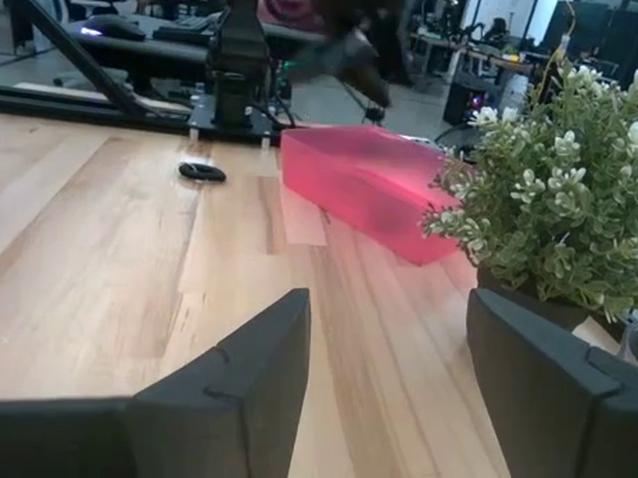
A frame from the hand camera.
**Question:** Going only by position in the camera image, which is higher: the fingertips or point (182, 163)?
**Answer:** Point (182, 163).

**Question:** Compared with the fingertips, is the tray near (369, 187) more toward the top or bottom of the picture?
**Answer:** Top.

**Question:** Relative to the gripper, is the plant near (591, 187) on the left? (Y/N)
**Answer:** N.

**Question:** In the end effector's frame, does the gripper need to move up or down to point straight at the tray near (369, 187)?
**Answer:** Down.

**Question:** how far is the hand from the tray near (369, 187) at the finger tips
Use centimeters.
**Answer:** About 38.2 centimeters.

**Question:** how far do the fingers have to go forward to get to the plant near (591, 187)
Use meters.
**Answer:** About 0.138 meters.

